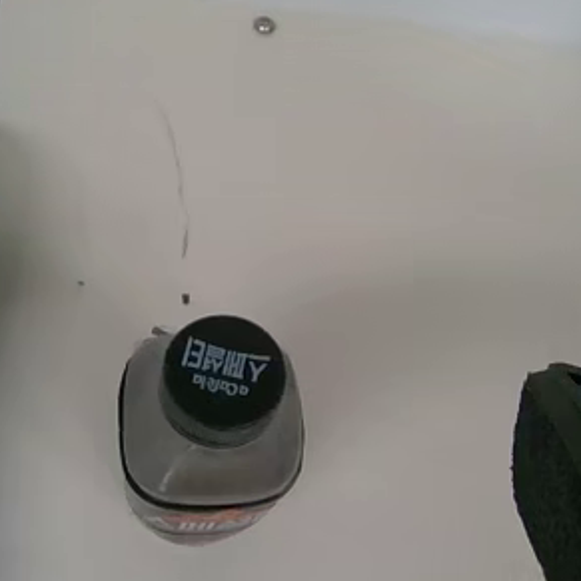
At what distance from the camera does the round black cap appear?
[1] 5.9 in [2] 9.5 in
[2] 9.5 in
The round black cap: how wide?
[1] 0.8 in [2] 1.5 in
[2] 1.5 in
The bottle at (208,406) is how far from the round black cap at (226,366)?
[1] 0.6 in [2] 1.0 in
[1] 0.6 in
